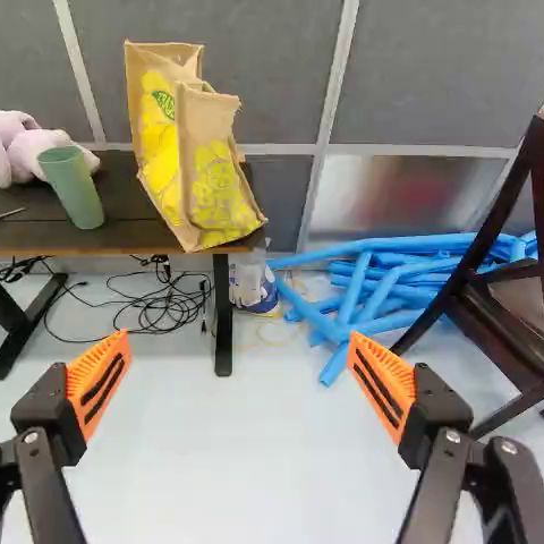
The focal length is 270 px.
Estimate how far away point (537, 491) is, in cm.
8.4
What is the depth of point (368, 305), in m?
1.144
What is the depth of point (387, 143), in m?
1.075
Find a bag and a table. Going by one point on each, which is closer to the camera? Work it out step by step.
Bag: pixel (212, 183), depth ≈ 48.1 cm
Table: pixel (26, 237), depth ≈ 62.5 cm
Compare the depths: 48.1 < 62.5
Closer to the camera: bag
